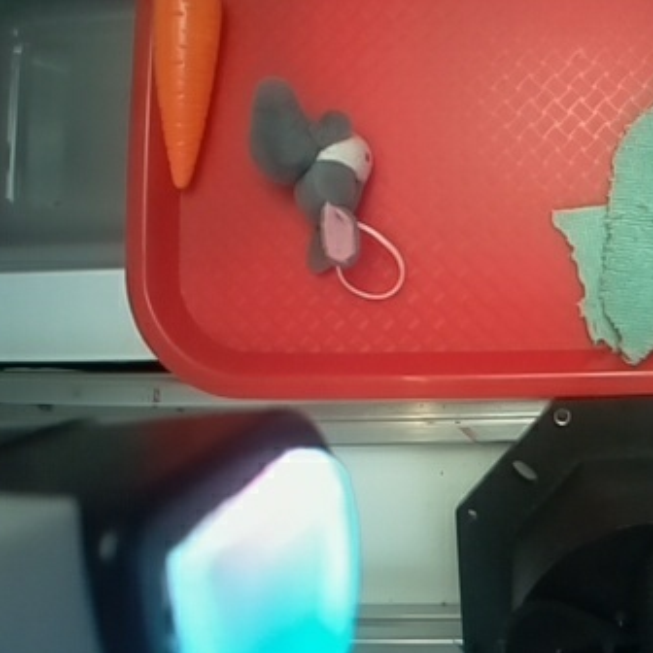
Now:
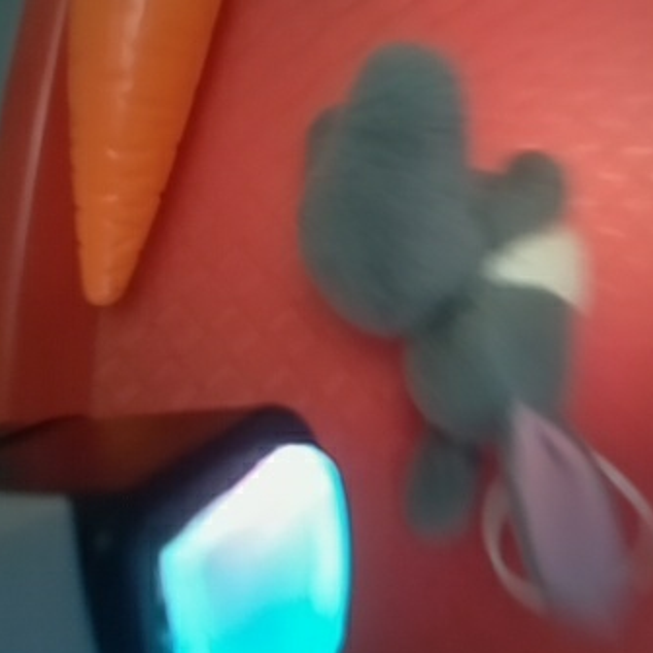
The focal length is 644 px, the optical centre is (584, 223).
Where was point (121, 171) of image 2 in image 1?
[183, 131]
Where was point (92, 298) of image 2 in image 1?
[177, 185]
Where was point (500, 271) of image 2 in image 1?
[319, 155]
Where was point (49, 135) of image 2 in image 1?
[152, 119]
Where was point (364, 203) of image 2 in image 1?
[265, 133]
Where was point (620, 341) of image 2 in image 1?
[399, 190]
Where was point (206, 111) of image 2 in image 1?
[217, 103]
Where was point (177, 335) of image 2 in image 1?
[213, 199]
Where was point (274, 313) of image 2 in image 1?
[252, 187]
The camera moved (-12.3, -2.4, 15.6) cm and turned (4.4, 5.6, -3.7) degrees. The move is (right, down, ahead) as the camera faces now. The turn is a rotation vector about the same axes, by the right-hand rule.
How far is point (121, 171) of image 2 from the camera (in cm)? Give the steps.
Match in image 1: (183, 131)
Lens distortion: too large to triangulate
Depth by eye ~ 11.8 cm
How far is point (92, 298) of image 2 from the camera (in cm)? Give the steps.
Match in image 1: (177, 185)
Lens distortion: too large to triangulate
Depth by eye ~ 11.7 cm
